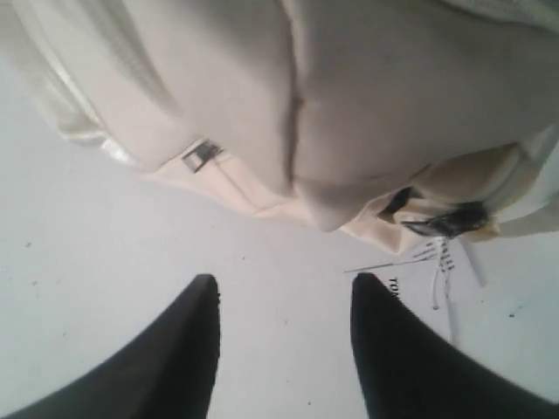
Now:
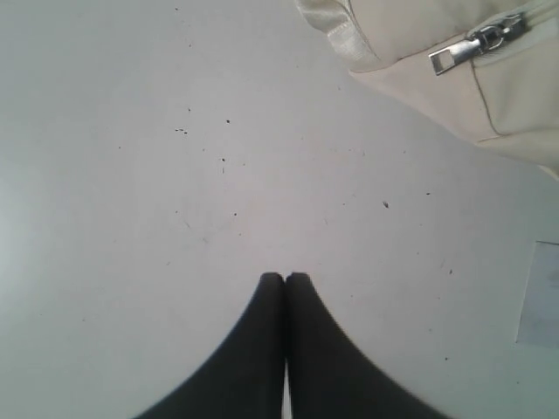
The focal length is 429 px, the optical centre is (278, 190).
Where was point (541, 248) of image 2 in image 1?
[348, 278]
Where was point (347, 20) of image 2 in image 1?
[108, 137]
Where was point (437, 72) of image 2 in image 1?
[194, 170]
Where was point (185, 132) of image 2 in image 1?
out of view
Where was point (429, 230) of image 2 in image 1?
[256, 292]
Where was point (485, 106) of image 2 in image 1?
[239, 190]
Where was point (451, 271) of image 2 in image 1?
[286, 323]
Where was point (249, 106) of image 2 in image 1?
[48, 229]
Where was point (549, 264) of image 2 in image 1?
hidden
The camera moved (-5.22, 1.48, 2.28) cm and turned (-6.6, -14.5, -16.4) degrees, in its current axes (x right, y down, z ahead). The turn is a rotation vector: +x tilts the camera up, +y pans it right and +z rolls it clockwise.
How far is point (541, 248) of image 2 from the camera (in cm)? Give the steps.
In image 1: (348, 278)
Lens distortion: small
With the camera's turn undone = (348, 278) rotated by (6.6, 14.5, 16.4) degrees = (440, 265)
Parallax in x = 440 - 541 = -101 px
Pixels from centre = 440 - 278 = 162 px
Depth = (focal length · move right - pixels from centre · move ahead) / parallax = (429 · (-5.22) - 162 · 2.28) / (-101) = (-2239.38 - 369.36) / (-101) = -2608.74 / (-101) = 25.8 cm
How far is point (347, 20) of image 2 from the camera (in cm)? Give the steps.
In image 1: (108, 137)
Lens distortion: small
With the camera's turn undone = (108, 137) rotated by (6.6, 14.5, 16.4) degrees = (248, 61)
Parallax in x = 248 - 347 = -99 px
Pixels from centre = 248 - 278 = -30 px
Depth = (focal length · move right - pixels from centre · move ahead) / parallax = (429 · (-5.22) - (-30) · 2.28) / (-99) = (-2239.38 - (-68.4)) / (-99) = -2170.98 / (-99) = 21.9 cm
